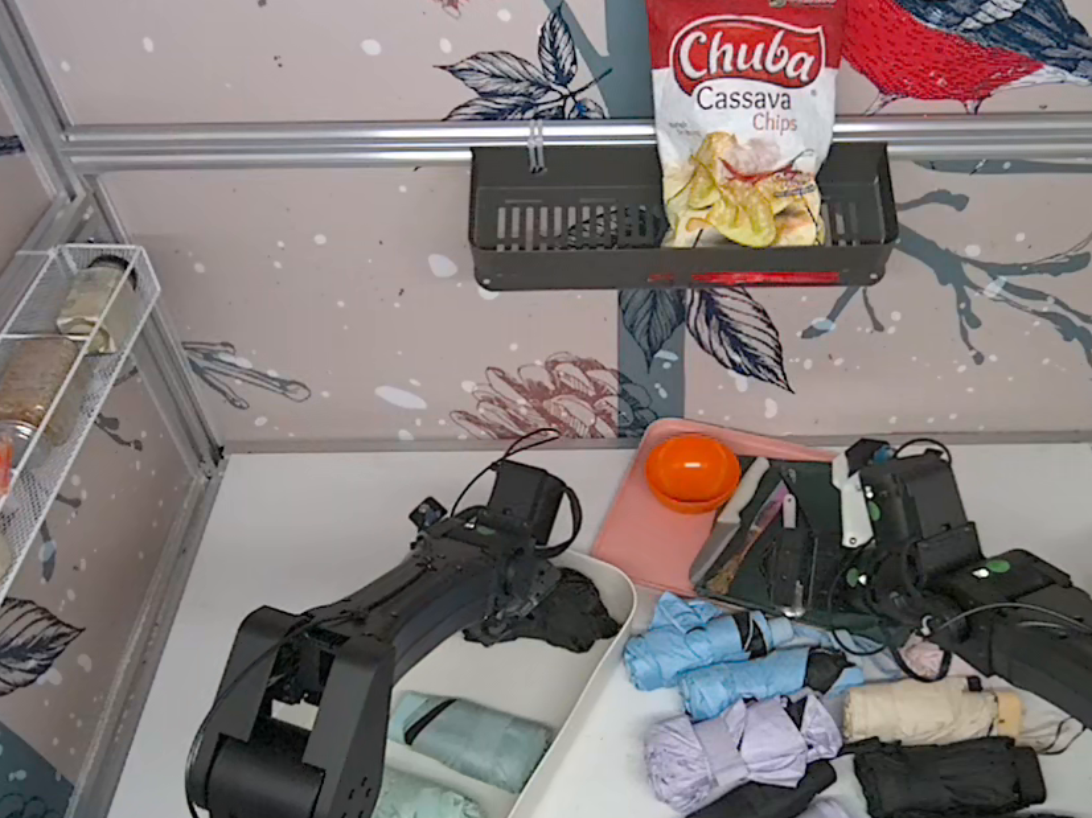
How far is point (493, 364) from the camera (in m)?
1.20
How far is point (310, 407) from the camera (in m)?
1.24
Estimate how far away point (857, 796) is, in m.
0.93
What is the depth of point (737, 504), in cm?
114.4
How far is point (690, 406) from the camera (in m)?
1.24
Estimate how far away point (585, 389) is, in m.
1.23
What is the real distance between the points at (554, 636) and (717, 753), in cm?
21.1
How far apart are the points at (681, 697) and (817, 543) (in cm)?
26.1
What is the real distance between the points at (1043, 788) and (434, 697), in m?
0.59
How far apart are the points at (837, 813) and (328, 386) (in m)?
0.79
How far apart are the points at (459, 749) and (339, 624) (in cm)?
38.5
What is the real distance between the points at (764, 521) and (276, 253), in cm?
63.8
